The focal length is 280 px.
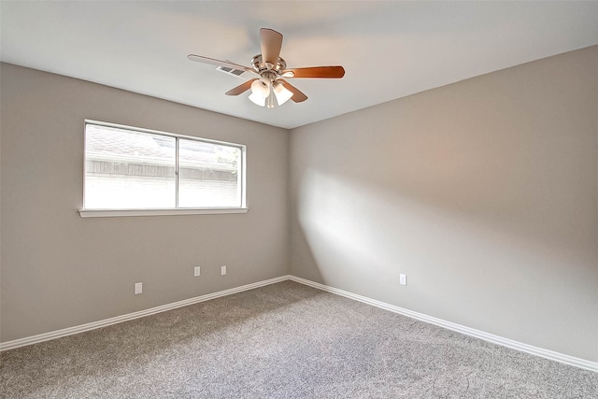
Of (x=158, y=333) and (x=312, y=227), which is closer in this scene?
(x=158, y=333)

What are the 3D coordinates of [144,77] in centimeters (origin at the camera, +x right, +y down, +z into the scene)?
(-146, -115, 267)

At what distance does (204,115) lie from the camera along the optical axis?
3.60 m

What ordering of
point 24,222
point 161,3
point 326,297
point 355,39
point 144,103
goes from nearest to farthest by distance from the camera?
point 161,3, point 355,39, point 24,222, point 144,103, point 326,297

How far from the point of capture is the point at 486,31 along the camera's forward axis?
76.9 inches

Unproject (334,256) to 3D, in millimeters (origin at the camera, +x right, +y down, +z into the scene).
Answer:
(493, 782, 3887)

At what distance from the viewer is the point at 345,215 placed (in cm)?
375

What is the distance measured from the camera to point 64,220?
8.64 feet

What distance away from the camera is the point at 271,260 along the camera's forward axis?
14.1 feet

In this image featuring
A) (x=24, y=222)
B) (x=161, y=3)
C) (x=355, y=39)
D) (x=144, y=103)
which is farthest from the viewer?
(x=144, y=103)

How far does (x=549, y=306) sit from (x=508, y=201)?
2.89ft

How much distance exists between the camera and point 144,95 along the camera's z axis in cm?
312

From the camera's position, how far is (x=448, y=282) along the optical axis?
9.32 ft

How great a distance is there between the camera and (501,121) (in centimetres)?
251

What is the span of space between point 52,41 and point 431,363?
3.73 meters

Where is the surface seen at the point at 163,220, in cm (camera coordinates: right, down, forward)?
(-156, 24, 326)

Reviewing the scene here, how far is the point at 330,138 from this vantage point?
12.9 ft

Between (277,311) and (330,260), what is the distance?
1.09m

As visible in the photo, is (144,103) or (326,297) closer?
(144,103)

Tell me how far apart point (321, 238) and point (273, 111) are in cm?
186

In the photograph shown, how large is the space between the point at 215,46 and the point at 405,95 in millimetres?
2059

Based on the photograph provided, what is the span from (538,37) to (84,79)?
151 inches
